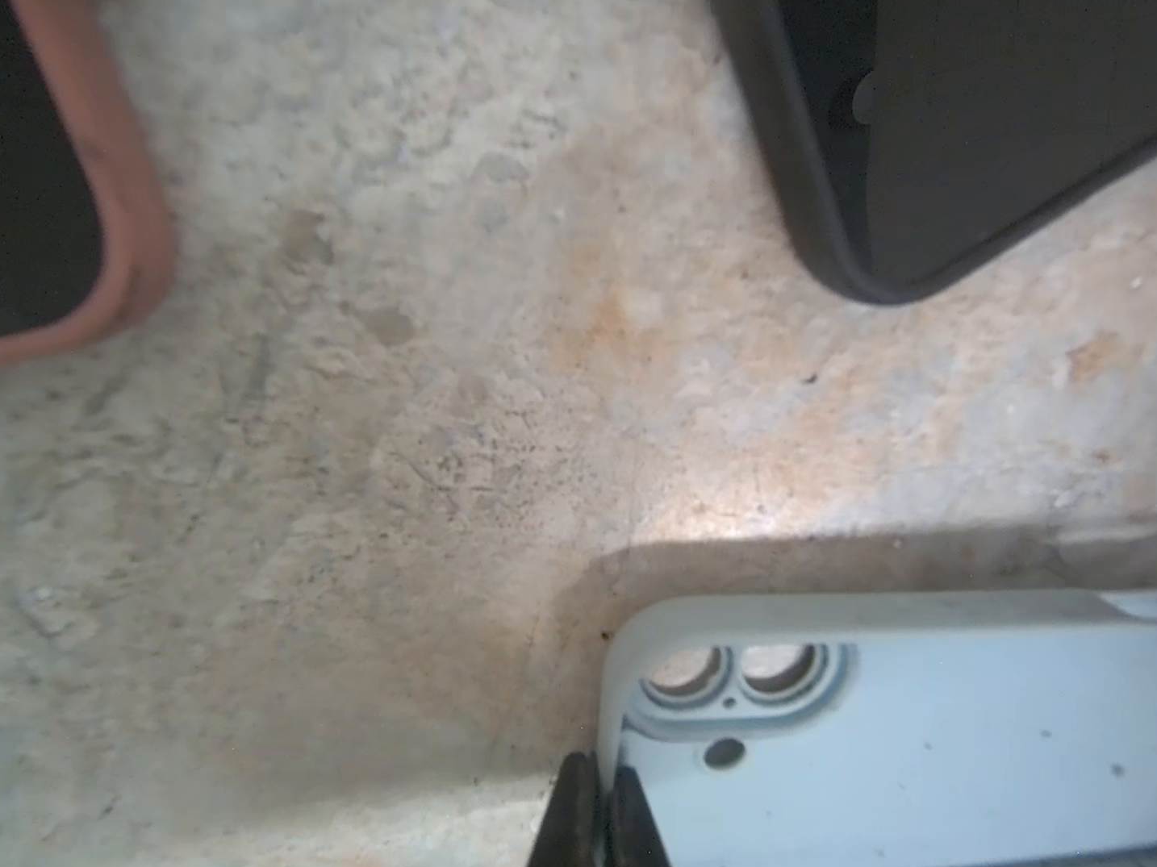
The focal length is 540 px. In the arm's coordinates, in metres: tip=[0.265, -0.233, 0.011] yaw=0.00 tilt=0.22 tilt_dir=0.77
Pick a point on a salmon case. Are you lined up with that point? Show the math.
Salmon case: pixel (123, 206)
Where the gripper would land: (575, 755)
Gap right in the image ≈ -0.048 m
Gap up in the image ≈ 0.084 m
Image right, in the arm's axes = (cos(yaw), sin(yaw)) = (cos(0.00), sin(0.00)) = (1.000, 0.000)
Image up, in the arm's axes = (-sin(yaw), cos(yaw)) = (0.000, 1.000)
Move = gap right × image right + gap up × image up = -0.048 × (1.000, 0.000) + 0.084 × (0.000, 1.000) = (-0.048, 0.084) m
Target = tip + move = (0.265, -0.233) + (-0.048, 0.084) = (0.217, -0.149) m
Distance to move = √((-0.048)² + 0.084²) = 0.097 m
Lined up (within 0.02 m)? 0.097 ≥ 0.02, so no
